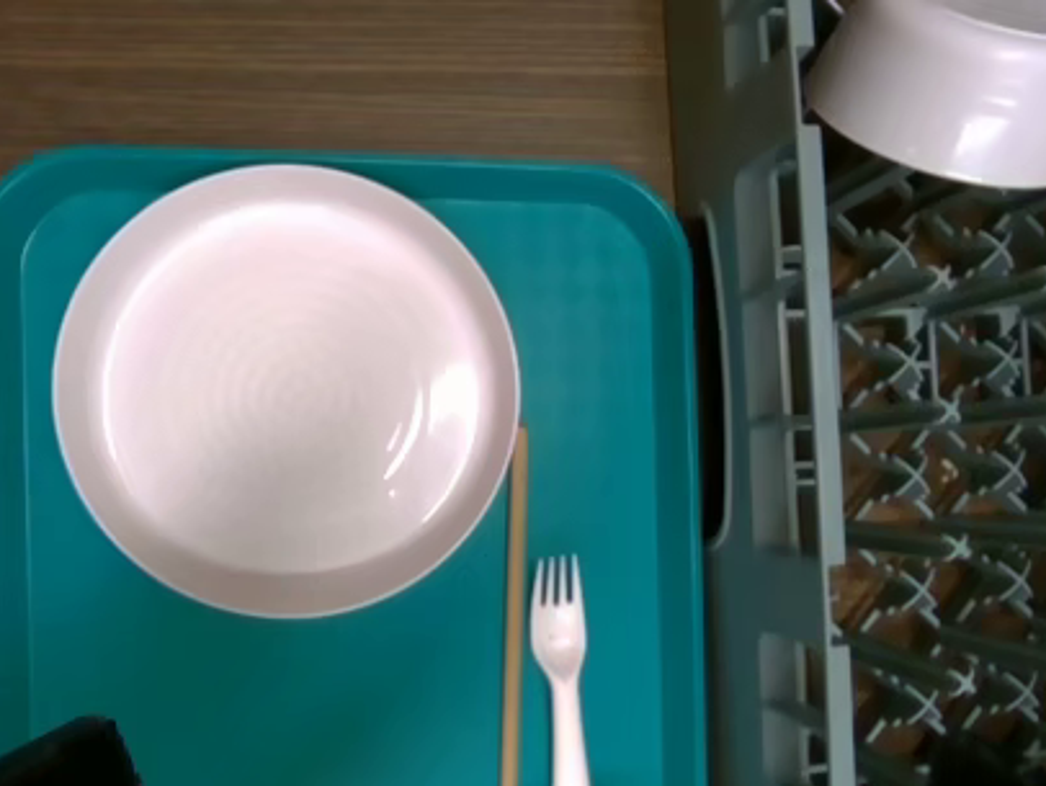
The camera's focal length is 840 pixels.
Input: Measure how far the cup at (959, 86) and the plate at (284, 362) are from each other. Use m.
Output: About 0.288m.
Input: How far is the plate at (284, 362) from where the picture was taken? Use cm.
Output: About 36.0cm.
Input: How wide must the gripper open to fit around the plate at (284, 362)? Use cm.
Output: About 18.6cm.
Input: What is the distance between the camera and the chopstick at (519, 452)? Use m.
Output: About 0.376m.
